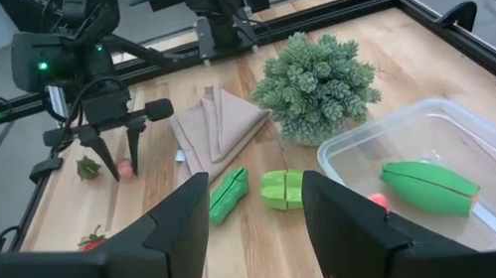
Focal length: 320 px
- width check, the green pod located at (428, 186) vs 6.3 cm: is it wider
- No.
